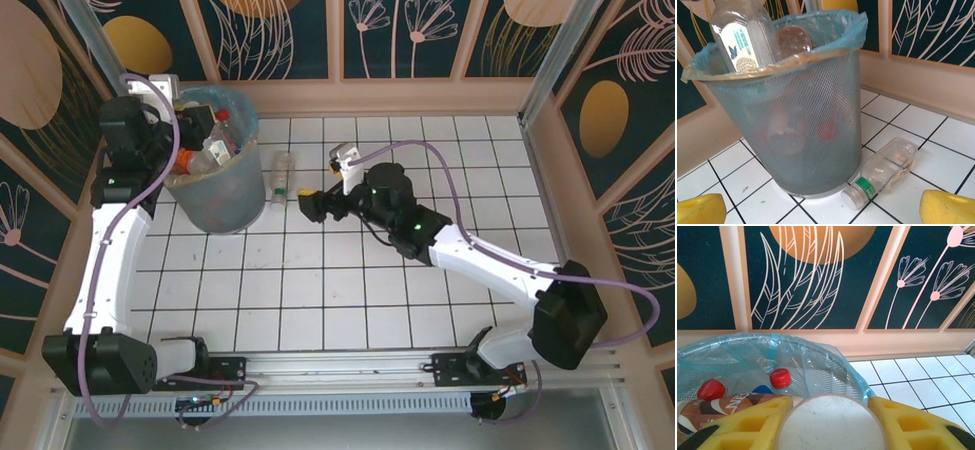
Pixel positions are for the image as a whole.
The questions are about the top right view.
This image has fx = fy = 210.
**Question:** In the gripper's frame, what is the left/right and up/down move toward the white label @ (741, 36)?
**Answer:** 8.1 centimetres to the left, 6.2 centimetres up

**Question:** how far ahead of the gripper tips is the white label @ (741, 36) along its axis
**Answer:** About 16.5 centimetres

**Question:** How far apart are the jaw tips and the light blue bag @ (806, 119)?
**Answer:** About 18.8 centimetres

**Question:** fingertips—the green cap @ (864, 187) distance?
**Answer:** About 28.1 centimetres

